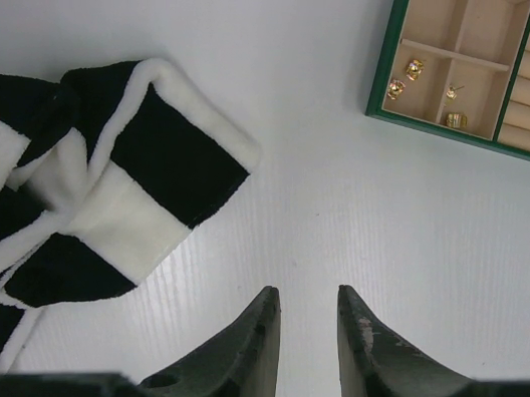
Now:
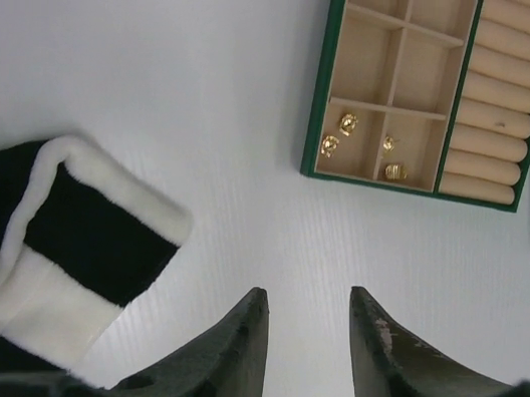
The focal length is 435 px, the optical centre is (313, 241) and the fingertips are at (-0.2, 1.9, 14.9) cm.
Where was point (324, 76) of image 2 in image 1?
[397, 17]
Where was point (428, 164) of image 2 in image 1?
[487, 116]
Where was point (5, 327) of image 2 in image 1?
[85, 234]
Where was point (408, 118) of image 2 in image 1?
[471, 69]
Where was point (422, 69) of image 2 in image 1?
[488, 22]
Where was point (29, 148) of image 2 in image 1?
[125, 66]
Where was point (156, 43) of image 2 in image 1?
out of view
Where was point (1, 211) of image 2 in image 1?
[95, 122]
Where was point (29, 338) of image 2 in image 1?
[105, 247]
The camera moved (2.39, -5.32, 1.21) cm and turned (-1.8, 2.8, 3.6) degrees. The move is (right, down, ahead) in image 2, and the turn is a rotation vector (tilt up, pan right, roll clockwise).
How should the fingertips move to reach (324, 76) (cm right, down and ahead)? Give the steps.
Same point in image 1: (397, 17)
Lens distortion: small
With the camera's turn undone = (397, 17) rotated by (1.8, -2.8, -3.6) degrees = (362, -3)
Disparity in y = -3 - 76 = -79 px
Pixels from centre = -3 - 241 = -244 px
Depth = (focal length * move down - pixels from centre * move ahead) / disparity = (435 * (-5.32) - (-244) * 1.21) / (-79) = (-2314.2 - (-295.24)) / (-79) = -2018.96 / (-79) = 25.6 cm
Right of the camera = (x - centre x) * depth / focal length = (324 - 313) * 25.6 / 435 = 0.6 cm
Down from the camera = (y - centre y) * depth / focal length = (76 - 241) * 25.6 / 435 = -9.7 cm
Offset = (right, down, depth) - fingertips = (0.6, -9.7, 25.6) - (-0.2, 1.9, 14.9) = (0.8, -11.6, 10.7) cm
Is that point where the fingertips would close? no
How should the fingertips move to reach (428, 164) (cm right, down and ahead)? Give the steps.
Same point in image 1: (487, 116)
Lens distortion: small
With the camera's turn undone = (487, 116) rotated by (1.8, -2.8, -3.6) degrees = (456, 93)
Disparity in y = 93 - 164 = -71 px
Pixels from centre = 93 - 241 = -148 px
Depth = (focal length * move down - pixels from centre * move ahead) / disparity = (435 * (-5.32) - (-148) * 1.21) / (-71) = (-2314.2 - (-179.08)) / (-71) = -2135.12 / (-71) = 30.1 cm
Right of the camera = (x - centre x) * depth / focal length = (428 - 313) * 30.1 / 435 = 8.0 cm
Down from the camera = (y - centre y) * depth / focal length = (164 - 241) * 30.1 / 435 = -5.3 cm
Offset = (right, down, depth) - fingertips = (8.0, -5.3, 30.1) - (-0.2, 1.9, 14.9) = (8.2, -7.2, 15.2) cm
Is that point where the fingertips would close? no
